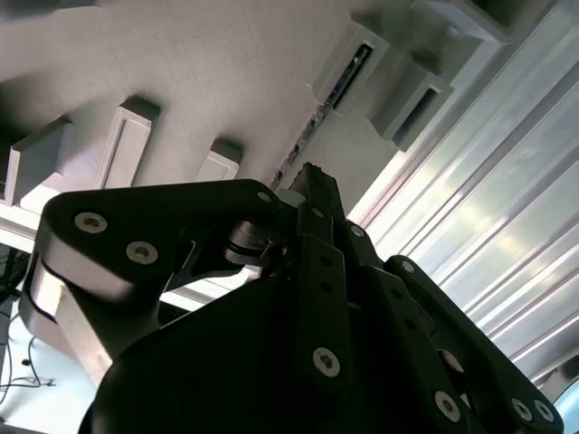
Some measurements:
the depth at the spot at [21, 397]?
1.617 m, roughly.
What is the distance between the camera and the spot at [382, 165]?
Roughly 0.201 m.
Depth reading at the spot at [471, 214]?
Maybe 0.226 m.
